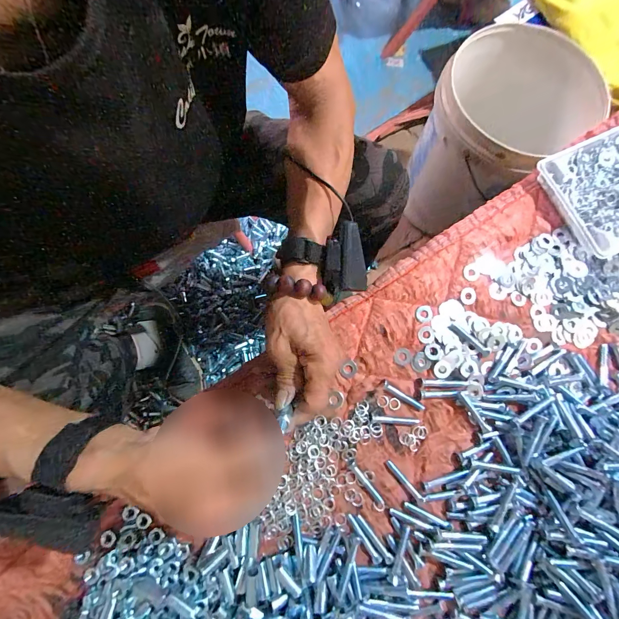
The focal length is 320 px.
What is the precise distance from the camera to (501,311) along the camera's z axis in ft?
1.371

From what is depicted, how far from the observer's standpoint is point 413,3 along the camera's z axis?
1011mm

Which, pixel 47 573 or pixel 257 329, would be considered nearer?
pixel 47 573

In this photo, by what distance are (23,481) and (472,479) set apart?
0.422 m

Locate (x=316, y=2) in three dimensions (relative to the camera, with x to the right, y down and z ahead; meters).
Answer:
(0.006, -0.278, 0.292)

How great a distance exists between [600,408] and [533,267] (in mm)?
183

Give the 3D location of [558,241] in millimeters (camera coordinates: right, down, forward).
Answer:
(331, -90, 429)

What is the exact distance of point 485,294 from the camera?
0.418 meters

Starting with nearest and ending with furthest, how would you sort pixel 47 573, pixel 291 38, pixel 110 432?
pixel 110 432, pixel 291 38, pixel 47 573

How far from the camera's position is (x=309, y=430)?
386 mm

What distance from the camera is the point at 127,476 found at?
228 mm

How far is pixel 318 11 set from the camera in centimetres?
29.5

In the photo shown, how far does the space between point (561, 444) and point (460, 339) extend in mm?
152

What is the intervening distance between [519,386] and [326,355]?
0.258m

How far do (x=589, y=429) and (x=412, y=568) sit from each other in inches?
9.82

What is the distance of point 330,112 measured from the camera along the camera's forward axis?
33.7 cm

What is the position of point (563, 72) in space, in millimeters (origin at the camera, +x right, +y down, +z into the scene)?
(514, -479, 654)

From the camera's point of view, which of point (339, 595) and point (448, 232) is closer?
point (339, 595)

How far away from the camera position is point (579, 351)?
0.406 metres

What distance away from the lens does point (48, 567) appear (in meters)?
0.357

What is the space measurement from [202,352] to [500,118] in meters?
0.876

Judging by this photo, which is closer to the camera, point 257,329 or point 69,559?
point 69,559

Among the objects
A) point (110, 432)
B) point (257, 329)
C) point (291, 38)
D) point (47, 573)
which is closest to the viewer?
point (110, 432)
